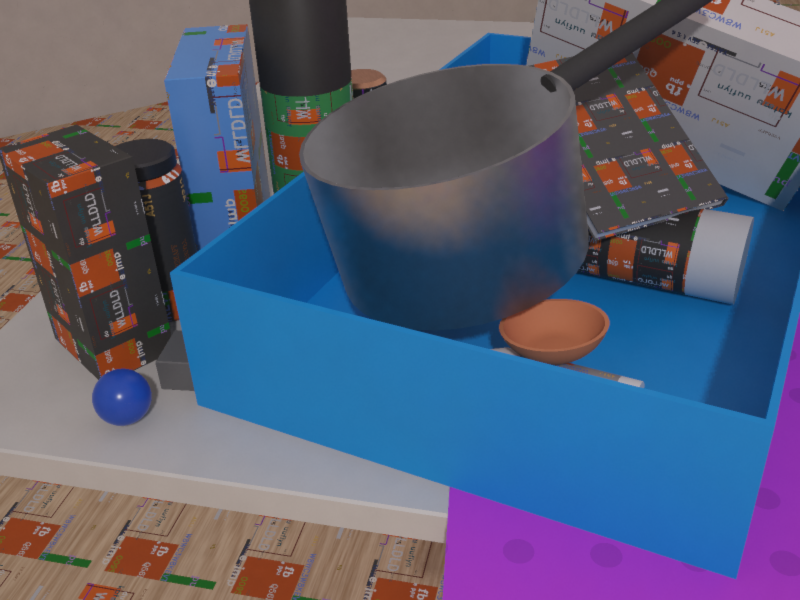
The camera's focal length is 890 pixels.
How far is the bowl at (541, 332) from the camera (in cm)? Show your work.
Actual span: about 7.4 cm
Edges: (500, 332), (605, 332)
Apparent span = 605 - 500 = 105 px
Distance = focal length * actual span / apparent span = 890 * 7.4 / 105 = 62.7 cm
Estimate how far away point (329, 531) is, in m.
1.39
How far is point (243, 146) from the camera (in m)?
0.77
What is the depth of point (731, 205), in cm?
92.4
